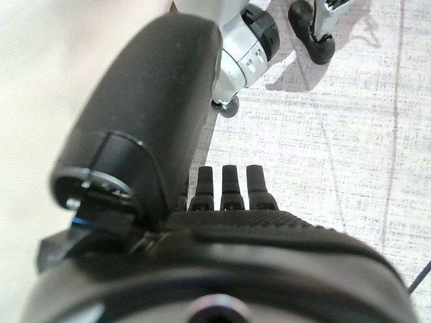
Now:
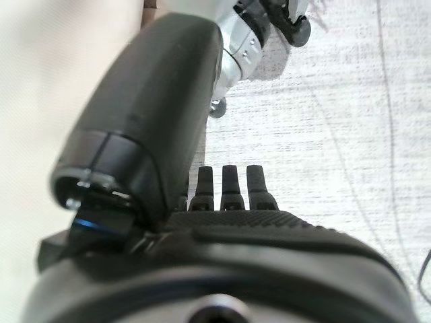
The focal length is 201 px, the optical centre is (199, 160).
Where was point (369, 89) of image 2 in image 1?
[382, 118]
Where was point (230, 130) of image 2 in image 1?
[237, 132]
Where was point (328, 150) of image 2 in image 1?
[329, 170]
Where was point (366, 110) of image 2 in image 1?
[375, 138]
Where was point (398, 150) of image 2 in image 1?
[400, 184]
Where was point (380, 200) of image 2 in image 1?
[372, 230]
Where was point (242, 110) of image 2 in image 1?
[252, 115]
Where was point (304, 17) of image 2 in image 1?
[330, 37]
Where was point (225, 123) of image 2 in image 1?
[234, 124]
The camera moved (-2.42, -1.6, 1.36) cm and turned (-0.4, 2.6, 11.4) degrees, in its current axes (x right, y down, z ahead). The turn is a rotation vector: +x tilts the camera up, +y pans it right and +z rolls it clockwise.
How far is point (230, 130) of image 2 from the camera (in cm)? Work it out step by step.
Same point in image 1: (237, 132)
Lens distortion: small
Corrected for the turn = (237, 132) rotated by (0.4, -2.6, -11.4) degrees = (221, 125)
Shift in x = 221 - 230 = -9 px, too small to triangulate
Estimated depth ≈ 56.5 cm
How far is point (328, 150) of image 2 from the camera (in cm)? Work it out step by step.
Same point in image 1: (329, 170)
Lens distortion: small
Corrected for the turn = (329, 170) rotated by (0.4, -2.6, -11.4) degrees = (316, 144)
Shift in x = 316 - 328 = -12 px
Pixels from centre = 316 - 199 = 117 px
Depth = (focal length × move right - pixels from centre × move ahead) / shift = (201 × (-2.42) - 117 × 1.36) / (-12) = (-486.42 - 159.12) / (-12) = -645.54 / (-12) = 53.8 cm
